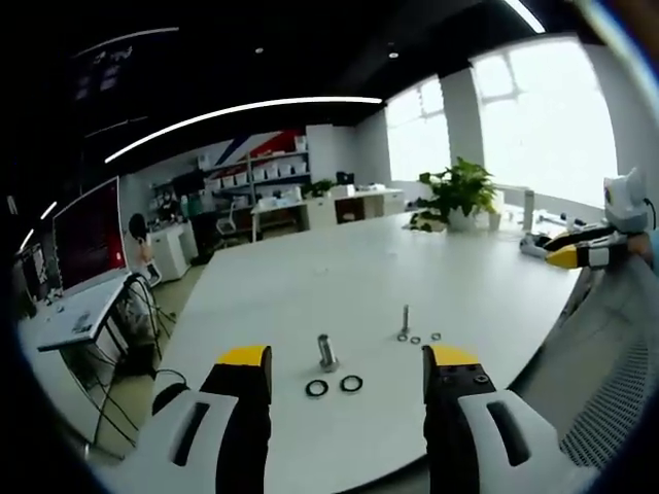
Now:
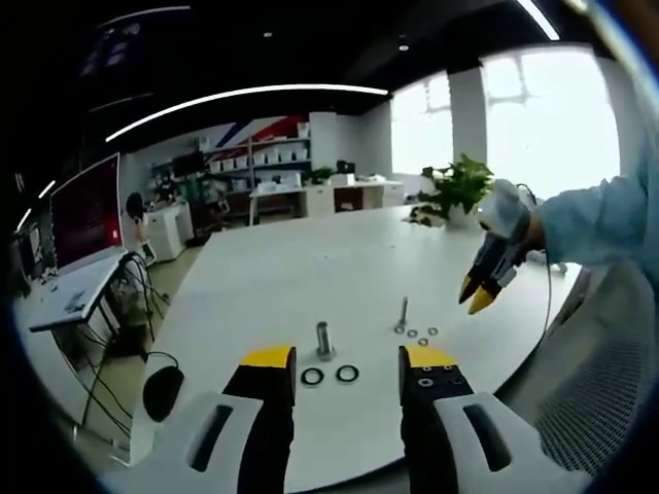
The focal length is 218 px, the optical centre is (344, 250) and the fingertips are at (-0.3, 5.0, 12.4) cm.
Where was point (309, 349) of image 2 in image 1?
[313, 362]
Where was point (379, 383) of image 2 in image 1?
[383, 391]
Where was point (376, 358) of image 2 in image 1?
[380, 367]
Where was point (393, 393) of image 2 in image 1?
[401, 399]
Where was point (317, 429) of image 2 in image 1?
[323, 438]
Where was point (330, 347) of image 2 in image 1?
[333, 358]
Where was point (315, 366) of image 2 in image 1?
[319, 378]
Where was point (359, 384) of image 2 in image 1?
[364, 393]
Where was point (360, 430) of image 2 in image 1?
[366, 438]
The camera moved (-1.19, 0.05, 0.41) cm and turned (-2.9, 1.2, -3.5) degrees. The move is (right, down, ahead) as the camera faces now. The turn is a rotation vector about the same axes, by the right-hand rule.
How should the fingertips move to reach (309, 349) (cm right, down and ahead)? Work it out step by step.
Same point in image 1: (313, 362)
Lens distortion: small
With the camera's turn undone = (313, 362) rotated by (2.9, -1.2, 3.5) degrees = (303, 347)
Disparity in x = 303 - 309 = -6 px, too small to triangulate
Depth by eye: about 33.8 cm
Right of the camera: about -5.8 cm
Down from the camera: about 16.7 cm
Offset = (right, down, depth) - fingertips = (-5.8, 16.7, 33.8) - (-0.3, 5.0, 12.4) = (-5.5, 11.7, 21.4) cm
Would closing now pinch that exact spot? no
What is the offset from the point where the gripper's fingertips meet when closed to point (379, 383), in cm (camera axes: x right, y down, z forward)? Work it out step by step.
Same point in image 1: (383, 391)
Lens distortion: significant, but it mostly cancels in the depth
With the camera's turn undone = (383, 391) rotated by (2.9, -1.2, 3.5) degrees = (369, 377)
Disparity in x = 369 - 379 = -10 px
Pixels from centre = 369 - 344 = 25 px
Depth = (focal length * move right - pixels from centre * move ahead) / disparity = (218 * (-1.19) - 25 * 0.41) / (-10) = (-259.42 - 10.25) / (-10) = -269.67 / (-10) = 27.0 cm
Right of the camera: about 5.1 cm
Down from the camera: about 19.2 cm
Offset = (right, down, depth) - fingertips = (5.1, 19.2, 27.0) - (-0.3, 5.0, 12.4) = (5.4, 14.2, 14.6) cm
Would closing now pinch that exact spot? no
